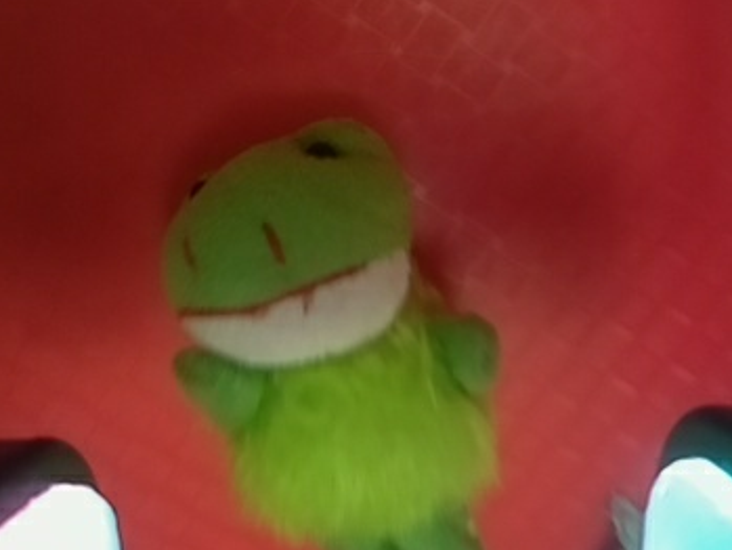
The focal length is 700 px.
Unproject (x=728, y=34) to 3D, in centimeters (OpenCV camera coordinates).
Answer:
(7.0, -4.6, 12.8)

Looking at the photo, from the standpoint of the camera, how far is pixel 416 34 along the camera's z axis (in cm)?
12.3

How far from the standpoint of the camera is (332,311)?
106mm

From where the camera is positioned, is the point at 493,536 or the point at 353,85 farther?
the point at 493,536

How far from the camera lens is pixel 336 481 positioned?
0.358 feet

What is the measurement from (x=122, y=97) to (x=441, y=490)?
0.286ft

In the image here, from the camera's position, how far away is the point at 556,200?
0.14 metres

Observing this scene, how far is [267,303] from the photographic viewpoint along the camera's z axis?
0.10 metres

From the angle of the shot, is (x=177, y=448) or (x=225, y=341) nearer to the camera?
(x=225, y=341)

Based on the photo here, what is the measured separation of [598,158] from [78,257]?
0.10 meters

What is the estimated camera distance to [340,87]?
125 mm

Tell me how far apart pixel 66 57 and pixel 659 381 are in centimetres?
13.5

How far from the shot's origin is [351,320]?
0.11 metres

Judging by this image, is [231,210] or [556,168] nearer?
[231,210]

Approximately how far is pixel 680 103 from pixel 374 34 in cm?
6.1

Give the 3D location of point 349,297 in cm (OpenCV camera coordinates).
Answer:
(-0.3, 0.3, 10.6)

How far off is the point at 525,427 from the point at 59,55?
0.387 feet

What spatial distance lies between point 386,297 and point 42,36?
0.08 metres

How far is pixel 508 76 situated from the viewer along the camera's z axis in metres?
0.13

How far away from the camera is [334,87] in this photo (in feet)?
0.41

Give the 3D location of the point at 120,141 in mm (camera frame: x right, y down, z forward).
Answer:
(-45, -24, 124)
